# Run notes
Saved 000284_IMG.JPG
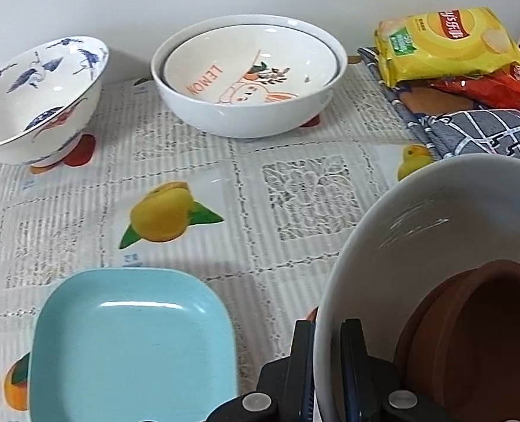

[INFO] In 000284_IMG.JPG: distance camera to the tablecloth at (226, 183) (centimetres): 31.7
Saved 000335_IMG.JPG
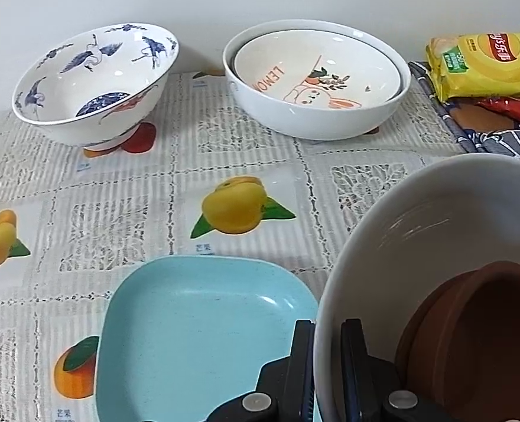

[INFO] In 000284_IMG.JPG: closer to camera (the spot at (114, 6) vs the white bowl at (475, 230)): white bowl at (475, 230)
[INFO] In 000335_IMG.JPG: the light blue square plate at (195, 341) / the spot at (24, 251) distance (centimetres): 19.0
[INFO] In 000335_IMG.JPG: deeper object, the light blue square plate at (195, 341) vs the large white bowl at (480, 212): light blue square plate
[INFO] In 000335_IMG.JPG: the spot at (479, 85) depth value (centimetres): 36.8
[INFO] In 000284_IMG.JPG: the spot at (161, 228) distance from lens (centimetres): 29.0
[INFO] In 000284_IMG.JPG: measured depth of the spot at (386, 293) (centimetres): 11.6
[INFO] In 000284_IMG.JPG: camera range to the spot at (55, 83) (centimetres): 37.3
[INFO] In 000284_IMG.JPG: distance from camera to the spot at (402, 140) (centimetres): 36.3
